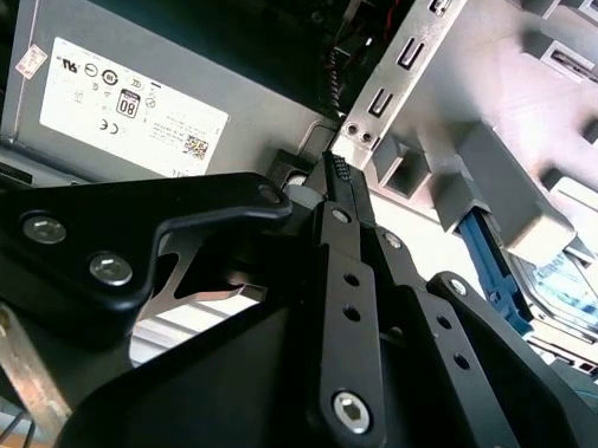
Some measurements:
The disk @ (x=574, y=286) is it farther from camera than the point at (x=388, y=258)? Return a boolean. True
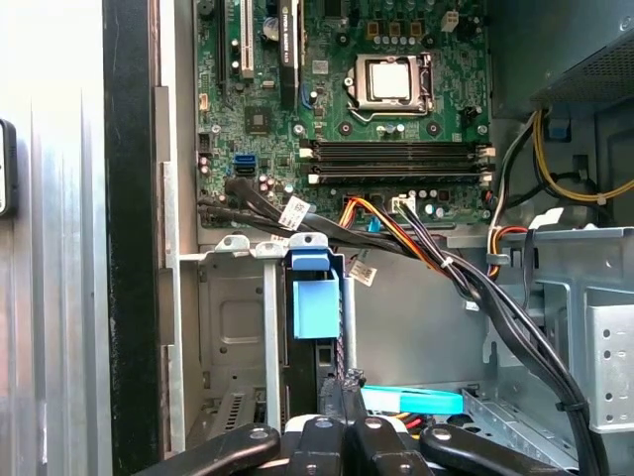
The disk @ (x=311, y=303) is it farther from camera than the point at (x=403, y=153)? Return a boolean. False
